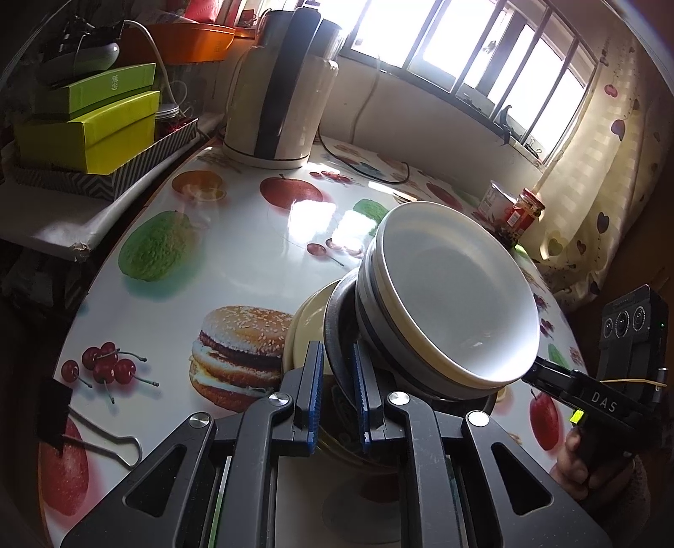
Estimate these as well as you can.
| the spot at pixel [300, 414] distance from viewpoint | 0.073 metres |
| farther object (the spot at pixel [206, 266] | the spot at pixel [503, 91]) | the spot at pixel [503, 91] |
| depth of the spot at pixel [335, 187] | 0.358 metres |
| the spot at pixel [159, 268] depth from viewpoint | 0.180 metres |
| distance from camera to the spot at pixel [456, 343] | 0.140 metres |
